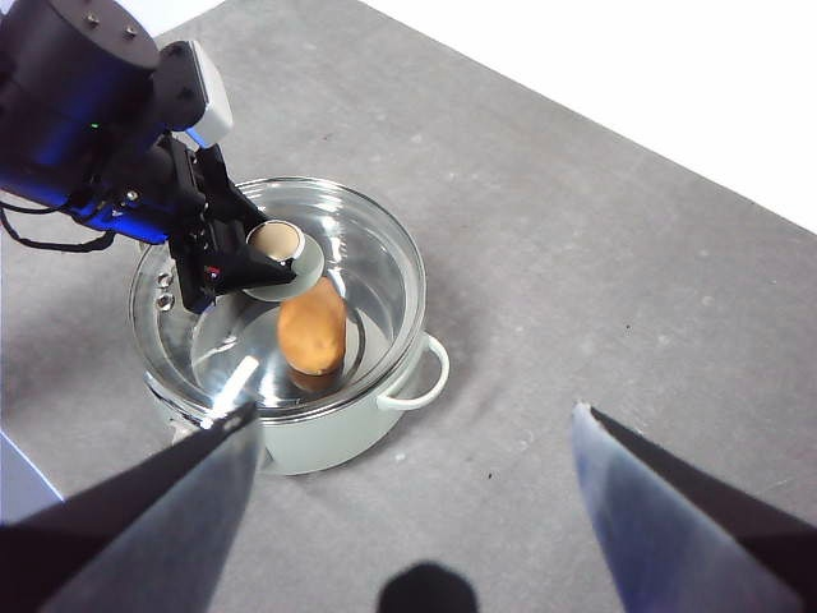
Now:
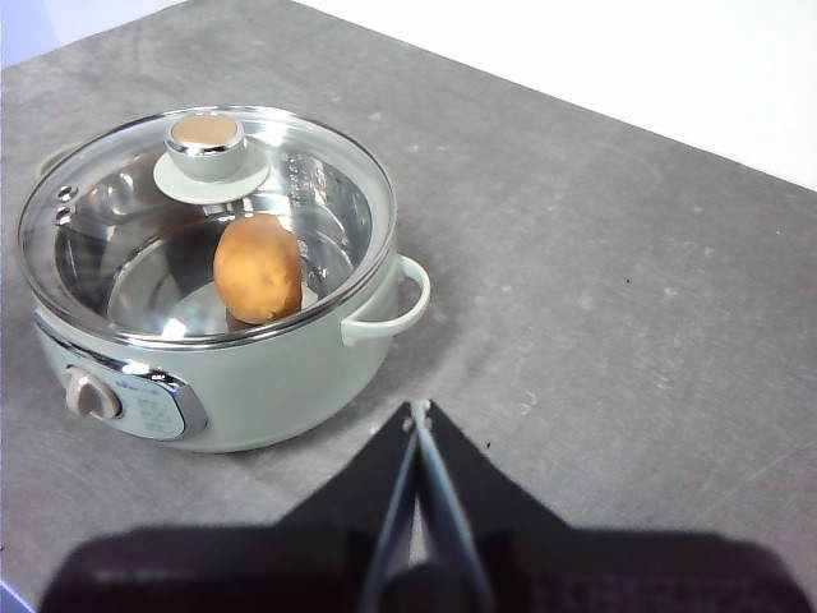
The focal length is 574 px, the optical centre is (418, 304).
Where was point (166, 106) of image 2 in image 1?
hidden
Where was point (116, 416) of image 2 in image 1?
hidden
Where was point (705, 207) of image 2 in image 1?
[712, 251]
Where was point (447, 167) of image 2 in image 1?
[478, 199]
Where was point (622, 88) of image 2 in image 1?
[652, 120]
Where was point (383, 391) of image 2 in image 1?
[408, 422]
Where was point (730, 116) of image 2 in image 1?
[751, 160]
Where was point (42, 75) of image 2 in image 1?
hidden
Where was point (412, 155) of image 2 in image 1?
[448, 183]
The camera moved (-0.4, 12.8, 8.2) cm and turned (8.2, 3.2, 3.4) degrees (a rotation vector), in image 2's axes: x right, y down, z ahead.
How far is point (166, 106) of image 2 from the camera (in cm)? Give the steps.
In image 1: hidden, so can't triangulate
Estimated depth ≈ 70.9 cm
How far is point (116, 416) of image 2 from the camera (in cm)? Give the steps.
In image 1: hidden, so can't triangulate
Estimated depth ≈ 36.4 cm
